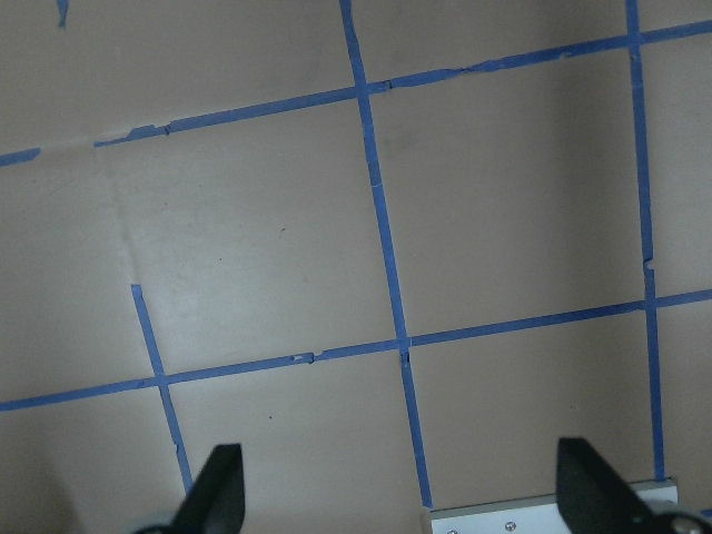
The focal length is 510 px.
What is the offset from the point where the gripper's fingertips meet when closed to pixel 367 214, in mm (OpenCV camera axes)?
(-6, -106, 319)

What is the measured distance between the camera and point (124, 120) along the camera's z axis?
46.6 cm

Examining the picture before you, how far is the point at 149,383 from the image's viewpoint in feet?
1.707

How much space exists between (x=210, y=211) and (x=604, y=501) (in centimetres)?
42.7

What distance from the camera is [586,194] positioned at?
47.0 centimetres

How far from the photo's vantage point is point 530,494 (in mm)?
538

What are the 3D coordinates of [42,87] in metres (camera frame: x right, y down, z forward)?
(-0.288, -0.159, 0.462)

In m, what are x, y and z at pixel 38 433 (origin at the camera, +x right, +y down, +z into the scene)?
(-0.340, 0.178, 0.536)

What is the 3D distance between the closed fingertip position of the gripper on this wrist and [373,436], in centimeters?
38.6

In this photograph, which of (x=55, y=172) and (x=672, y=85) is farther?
(x=55, y=172)

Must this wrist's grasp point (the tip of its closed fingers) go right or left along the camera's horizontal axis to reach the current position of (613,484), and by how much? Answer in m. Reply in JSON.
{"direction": "right", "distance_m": 0.047}

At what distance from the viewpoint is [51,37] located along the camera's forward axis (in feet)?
1.484

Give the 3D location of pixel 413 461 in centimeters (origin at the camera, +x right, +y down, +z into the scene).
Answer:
(5.3, 20.4, 53.2)

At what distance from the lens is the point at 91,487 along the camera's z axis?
54.9 centimetres

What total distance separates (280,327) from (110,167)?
8.56 inches

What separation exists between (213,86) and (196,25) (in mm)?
52

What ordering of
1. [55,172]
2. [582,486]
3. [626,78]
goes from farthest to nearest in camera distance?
[55,172] > [626,78] > [582,486]

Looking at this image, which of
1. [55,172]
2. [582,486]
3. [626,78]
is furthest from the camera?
[55,172]

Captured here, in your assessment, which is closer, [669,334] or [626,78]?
[626,78]

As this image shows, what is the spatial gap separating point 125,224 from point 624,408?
20.50 inches

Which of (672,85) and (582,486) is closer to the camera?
(582,486)

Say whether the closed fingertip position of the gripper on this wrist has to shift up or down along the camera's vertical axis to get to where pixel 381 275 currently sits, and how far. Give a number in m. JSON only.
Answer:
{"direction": "up", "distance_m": 0.049}

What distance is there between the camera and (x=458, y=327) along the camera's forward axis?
500mm

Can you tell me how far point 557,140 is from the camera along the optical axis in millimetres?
461

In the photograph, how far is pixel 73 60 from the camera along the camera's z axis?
456 mm

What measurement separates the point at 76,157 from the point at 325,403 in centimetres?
33.3

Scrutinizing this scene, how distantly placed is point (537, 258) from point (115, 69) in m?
0.421
